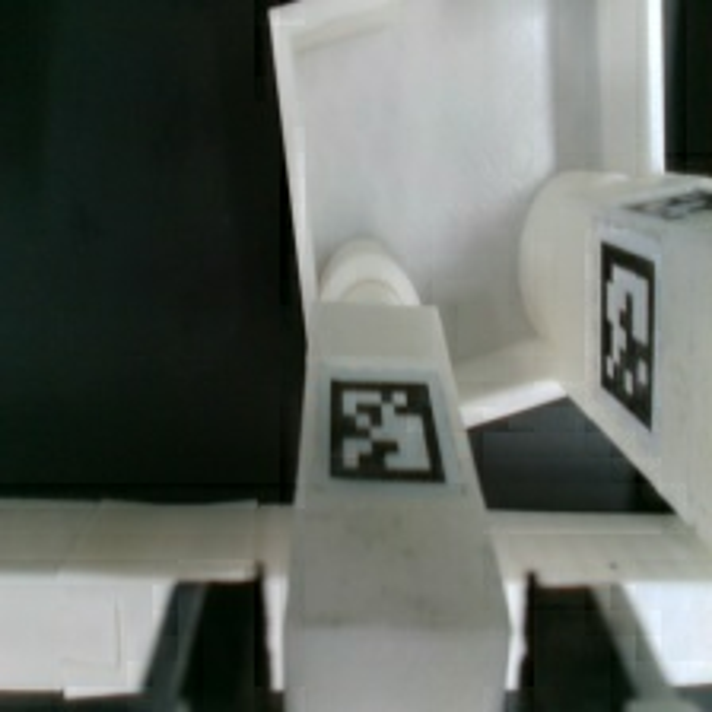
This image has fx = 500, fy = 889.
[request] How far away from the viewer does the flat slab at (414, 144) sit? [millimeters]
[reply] 159 millimeters.
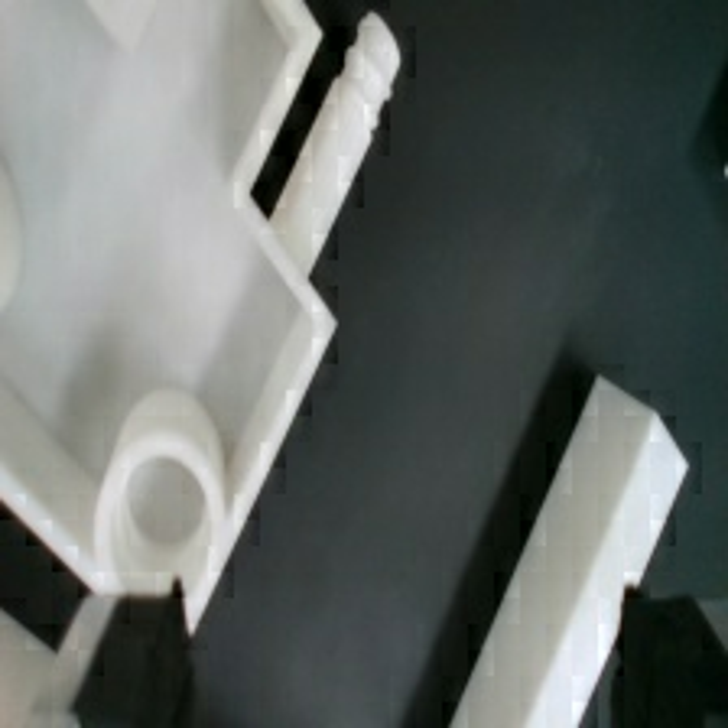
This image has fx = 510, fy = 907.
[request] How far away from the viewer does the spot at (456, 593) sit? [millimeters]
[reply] 200 millimeters.
